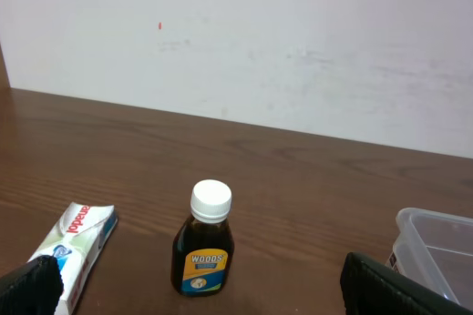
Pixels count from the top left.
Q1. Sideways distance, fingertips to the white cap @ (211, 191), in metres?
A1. 0.013m right

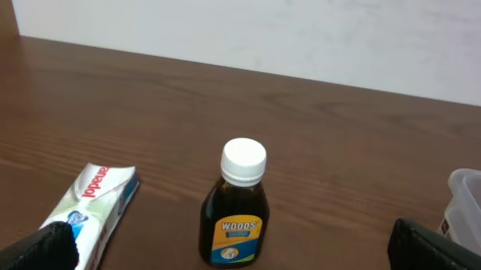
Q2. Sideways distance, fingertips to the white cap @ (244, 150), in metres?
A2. 0.013m right

